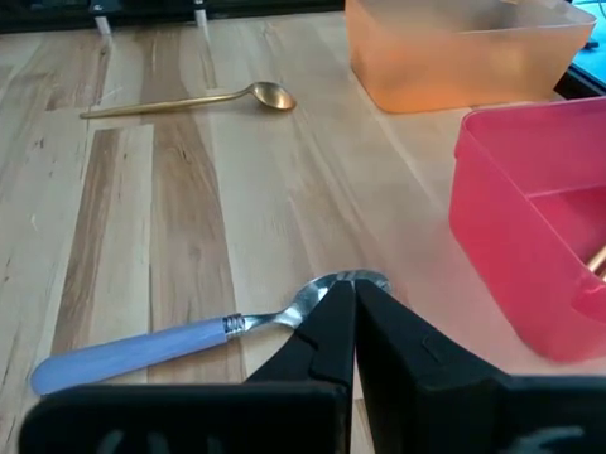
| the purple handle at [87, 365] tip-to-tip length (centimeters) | 8.5 |
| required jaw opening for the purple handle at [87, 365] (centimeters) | 1.5 |
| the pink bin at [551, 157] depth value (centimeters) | 26.1 |
